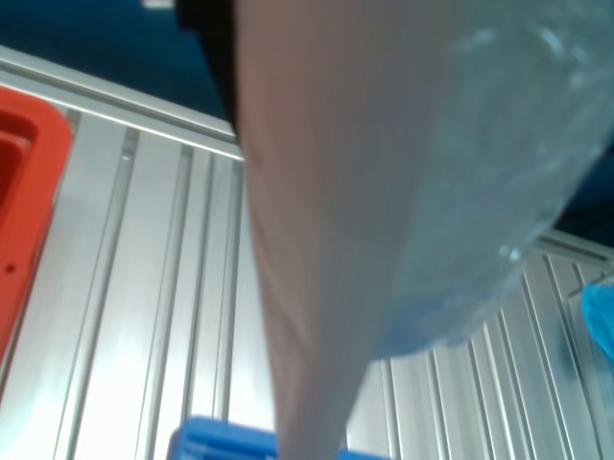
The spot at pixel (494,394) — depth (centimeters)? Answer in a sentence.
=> In this image, the depth of the spot at pixel (494,394) is roughly 45 centimeters.
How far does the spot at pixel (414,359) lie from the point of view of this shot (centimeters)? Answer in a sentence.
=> The camera is separated from the spot at pixel (414,359) by 43 centimeters.
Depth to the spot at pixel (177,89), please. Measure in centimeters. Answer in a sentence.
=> The camera sees the spot at pixel (177,89) at a depth of 46 centimeters.
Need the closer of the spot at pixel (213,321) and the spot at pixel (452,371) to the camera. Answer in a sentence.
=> Of the spot at pixel (452,371) and the spot at pixel (213,321), the one nearer the lens is the spot at pixel (213,321).
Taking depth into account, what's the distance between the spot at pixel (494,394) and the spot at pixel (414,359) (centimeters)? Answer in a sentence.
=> The straight-line distance between the spot at pixel (494,394) and the spot at pixel (414,359) is 7 centimeters.
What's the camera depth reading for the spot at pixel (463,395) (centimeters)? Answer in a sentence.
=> The camera sees the spot at pixel (463,395) at a depth of 43 centimeters.
